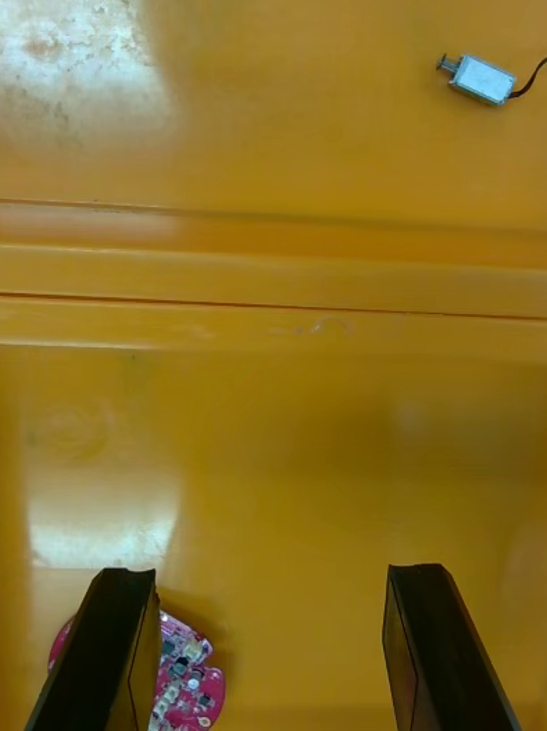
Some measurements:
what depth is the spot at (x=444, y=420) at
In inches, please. It's about 9.8 in away.
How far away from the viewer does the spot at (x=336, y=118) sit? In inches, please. Roughly 8.0 in from the viewpoint.
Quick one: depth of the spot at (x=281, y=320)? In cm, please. About 16.4 cm from the camera.
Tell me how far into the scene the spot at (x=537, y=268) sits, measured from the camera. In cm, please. Around 16.3 cm.
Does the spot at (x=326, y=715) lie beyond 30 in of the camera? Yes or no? no
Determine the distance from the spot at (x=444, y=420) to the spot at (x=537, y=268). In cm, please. Close to 10.2 cm.
